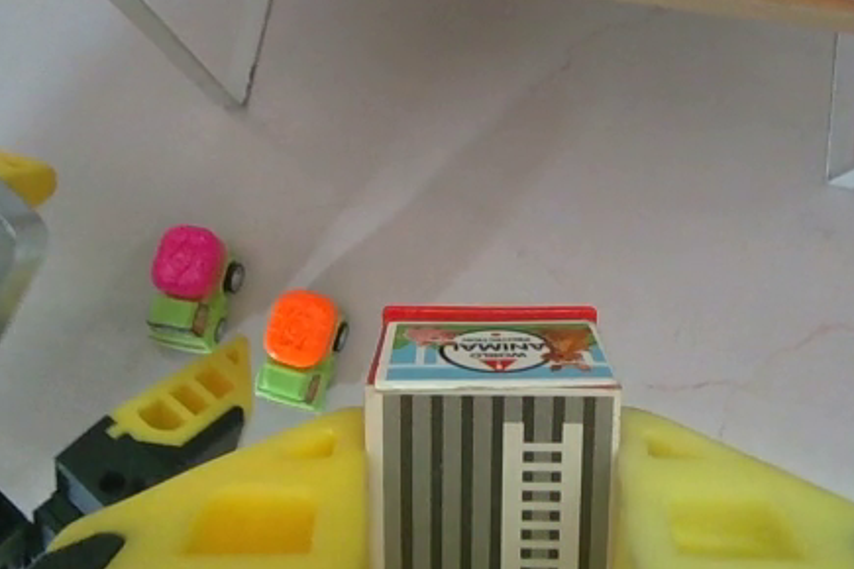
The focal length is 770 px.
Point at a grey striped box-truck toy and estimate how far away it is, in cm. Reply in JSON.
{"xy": [491, 481], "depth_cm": 7.7}
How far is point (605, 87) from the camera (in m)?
0.361
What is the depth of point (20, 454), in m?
0.330
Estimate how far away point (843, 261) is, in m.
0.342
